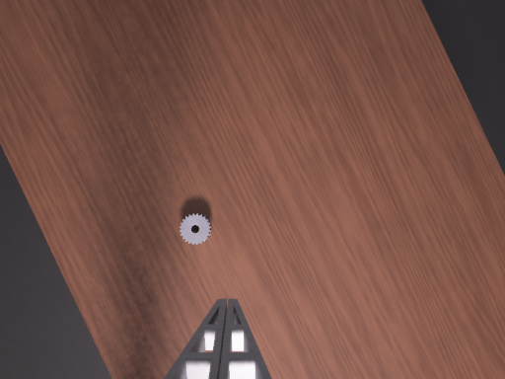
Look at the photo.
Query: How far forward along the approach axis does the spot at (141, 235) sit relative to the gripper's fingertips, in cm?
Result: Something like 21.9 cm.
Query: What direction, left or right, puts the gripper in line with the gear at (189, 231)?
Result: Left!
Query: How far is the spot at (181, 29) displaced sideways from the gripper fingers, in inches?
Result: 3.0 in left, approximately.
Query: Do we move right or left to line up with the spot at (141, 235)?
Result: Left for the spot at (141, 235).
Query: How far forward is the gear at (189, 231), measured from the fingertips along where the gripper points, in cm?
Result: Close to 21.2 cm.
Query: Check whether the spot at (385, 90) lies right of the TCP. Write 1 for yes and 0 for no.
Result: 1
